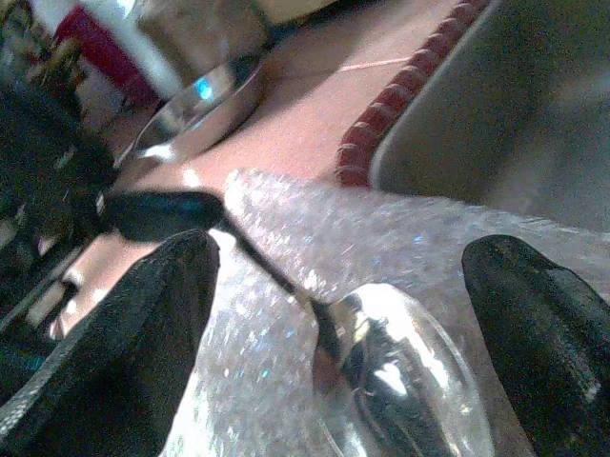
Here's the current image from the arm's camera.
> From where this photo was taken, how far away is the point at <342, 245>?
Approx. 13.4 cm.
> how far away is the point at <62, 29> from the camera in this shot
Approx. 58.9 cm.
> From where this photo was taken, how far away is the point at <138, 104>?
Approx. 66.1 cm.
> Tell me whether the point at <178, 391> is closer to the camera than the point at <335, 139>.
Yes.
> Distance of the point at <315, 81> from the lens?
Approx. 32.9 cm.
> What depth would a depth sensor at the camera report for the point at <515, 327>?
Approx. 7.3 cm.
> How much is the distance from the point at <335, 139> to the point at <62, 29>?
Approx. 58.1 cm.
